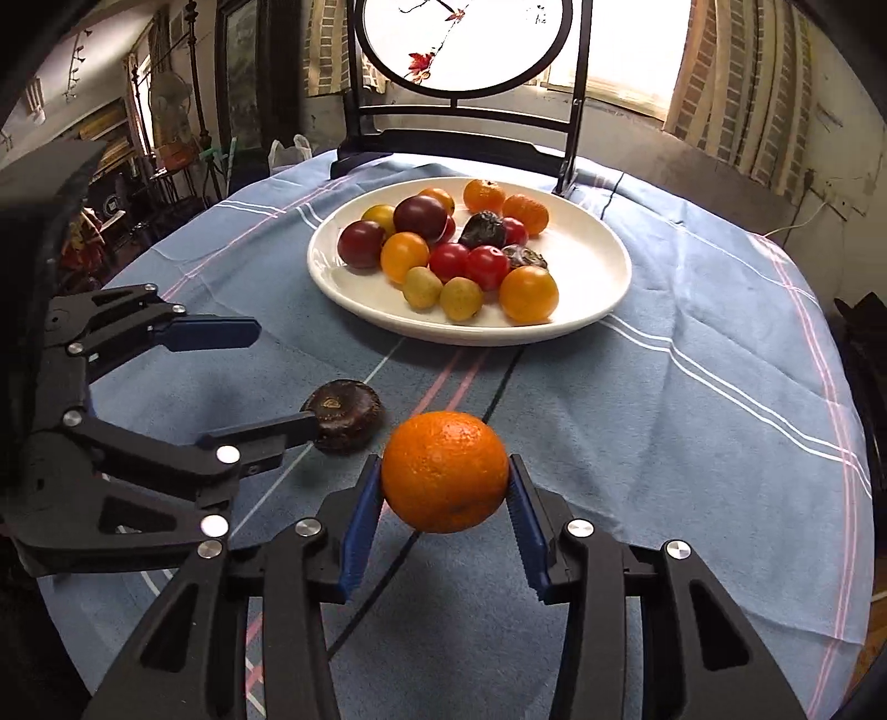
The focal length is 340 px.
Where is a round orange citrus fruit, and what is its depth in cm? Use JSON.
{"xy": [445, 471], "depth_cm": 10.1}
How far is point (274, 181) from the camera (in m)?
0.427
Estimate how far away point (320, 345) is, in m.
0.214
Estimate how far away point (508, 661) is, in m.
0.102
